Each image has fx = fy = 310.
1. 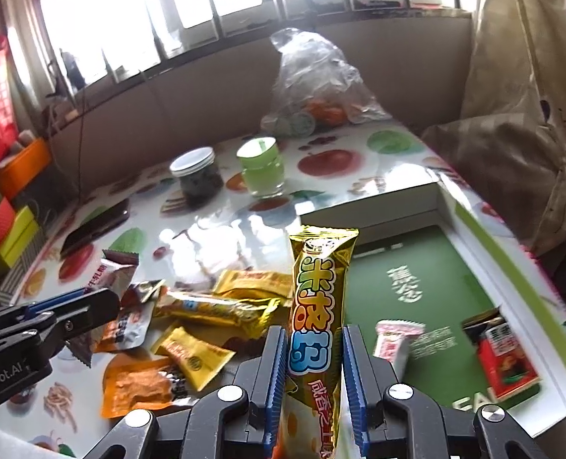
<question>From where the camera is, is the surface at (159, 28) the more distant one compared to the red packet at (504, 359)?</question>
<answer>Yes</answer>
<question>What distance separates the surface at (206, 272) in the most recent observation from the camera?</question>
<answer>Approximately 0.316 m</answer>
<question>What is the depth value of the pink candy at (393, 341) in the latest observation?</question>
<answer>Approximately 0.174 m</answer>
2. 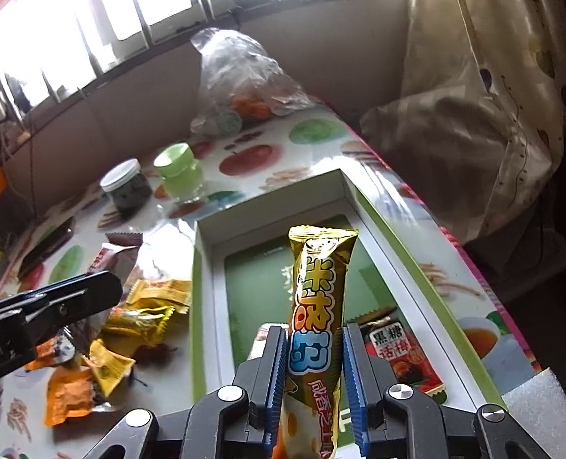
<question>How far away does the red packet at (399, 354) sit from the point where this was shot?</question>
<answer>Approximately 0.148 m</answer>
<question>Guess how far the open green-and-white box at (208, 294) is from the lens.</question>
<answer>Approximately 0.240 m</answer>
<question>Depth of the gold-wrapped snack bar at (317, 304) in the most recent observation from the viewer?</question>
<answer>Approximately 0.122 m</answer>
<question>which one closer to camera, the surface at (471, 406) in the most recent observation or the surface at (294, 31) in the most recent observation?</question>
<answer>The surface at (471, 406) in the most recent observation</answer>
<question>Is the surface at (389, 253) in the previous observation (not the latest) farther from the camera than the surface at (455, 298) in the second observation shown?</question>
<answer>Yes</answer>
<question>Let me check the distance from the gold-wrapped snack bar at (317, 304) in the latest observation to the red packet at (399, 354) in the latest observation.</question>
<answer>Approximately 0.067 m</answer>
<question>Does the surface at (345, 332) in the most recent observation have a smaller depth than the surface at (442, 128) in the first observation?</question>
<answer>Yes</answer>
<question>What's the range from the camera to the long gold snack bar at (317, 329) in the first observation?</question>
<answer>Approximately 0.114 m</answer>
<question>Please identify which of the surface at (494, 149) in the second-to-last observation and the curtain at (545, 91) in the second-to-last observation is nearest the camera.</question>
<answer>The curtain at (545, 91) in the second-to-last observation</answer>
